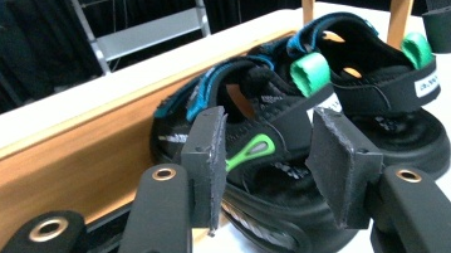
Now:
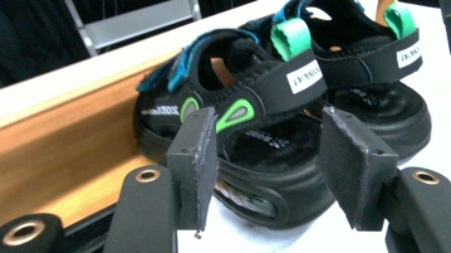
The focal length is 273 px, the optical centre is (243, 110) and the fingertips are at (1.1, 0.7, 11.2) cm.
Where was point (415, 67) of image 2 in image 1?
[433, 96]
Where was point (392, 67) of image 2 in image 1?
[410, 96]
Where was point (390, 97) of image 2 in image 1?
[407, 121]
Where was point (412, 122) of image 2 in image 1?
[431, 149]
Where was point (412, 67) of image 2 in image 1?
[430, 96]
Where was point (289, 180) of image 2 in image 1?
[310, 214]
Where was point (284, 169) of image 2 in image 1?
[304, 203]
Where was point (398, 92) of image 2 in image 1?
[416, 116]
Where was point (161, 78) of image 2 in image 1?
[178, 105]
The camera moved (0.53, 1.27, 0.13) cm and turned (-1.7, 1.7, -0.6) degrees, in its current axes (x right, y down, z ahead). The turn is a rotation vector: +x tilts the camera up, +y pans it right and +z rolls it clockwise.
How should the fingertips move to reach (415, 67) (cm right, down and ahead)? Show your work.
In image 1: (433, 96)
Lens distortion: small
Corrected for the turn = (433, 96) rotated by (1.7, -1.7, 0.6) degrees = (422, 90)
Disparity in y = 90 − 67 = 23 px
Pixels from centre = 90 − 110 = -20 px
Depth = (focal length × move down − pixels from centre × move ahead) ÷ disparity = (273 × 1.27 − (-20) × 0.13) ÷ 23 = (346.71 − (-2.6)) ÷ 23 = 349.31 ÷ 23 = 15.2 cm
Right of the camera = (x − centre x) × depth ÷ focal length = (415 − 243) × 15.2 ÷ 273 = 9.6 cm
Down from the camera = (y − centre y) × depth ÷ focal length = (67 − 110) × 15.2 ÷ 273 = -2.4 cm
From the fingertips = (right, down, depth) − fingertips = (9.6, -2.4, 15.2) − (1.1, 0.7, 11.2) = (8.5, -3.1, 4.0) cm
Between the fingers? no
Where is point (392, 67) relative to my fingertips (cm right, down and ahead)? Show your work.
In image 1: (410, 96)
Lens distortion: small
Corrected for the turn = (410, 96) rotated by (1.7, -1.7, 0.6) degrees = (400, 90)
Disparity in y = 90 − 67 = 23 px
Pixels from centre = 90 − 110 = -20 px
Depth = (focal length × move down − pixels from centre × move ahead) ÷ disparity = (273 × 1.27 − (-20) × 0.13) ÷ 23 = (346.71 − (-2.6)) ÷ 23 = 349.31 ÷ 23 = 15.2 cm
Right of the camera = (x − centre x) × depth ÷ focal length = (392 − 243) × 15.2 ÷ 273 = 8.3 cm
Down from the camera = (y − centre y) × depth ÷ focal length = (67 − 110) × 15.2 ÷ 273 = -2.4 cm
From the fingertips = (right, down, depth) − fingertips = (8.3, -2.4, 15.2) − (1.1, 0.7, 11.2) = (7.2, -3.1, 4.0) cm
Between the fingers? no
